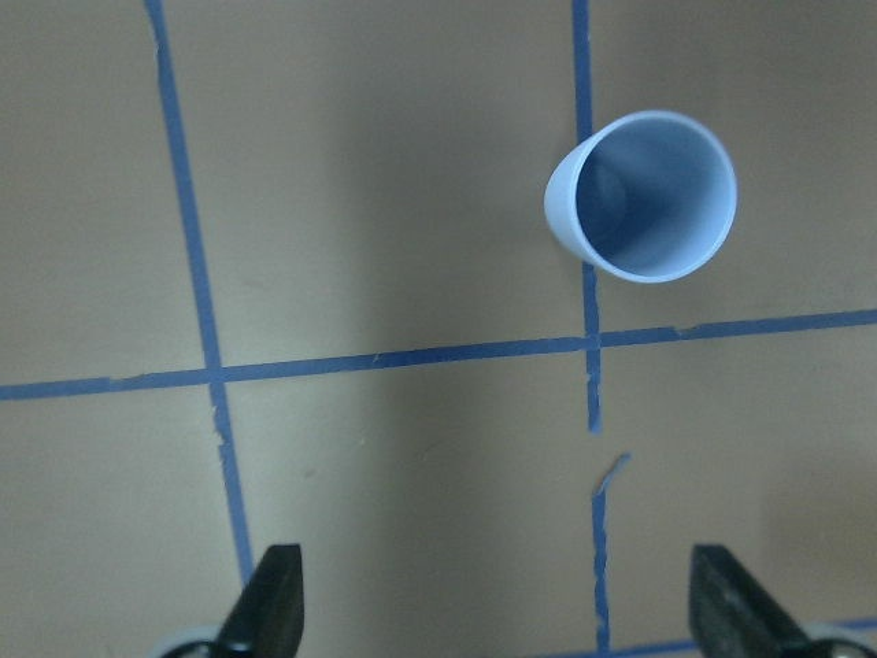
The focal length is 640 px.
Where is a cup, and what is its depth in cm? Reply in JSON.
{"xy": [640, 199], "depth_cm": 38.1}
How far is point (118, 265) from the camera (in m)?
0.383
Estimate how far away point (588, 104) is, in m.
0.383
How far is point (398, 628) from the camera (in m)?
0.442
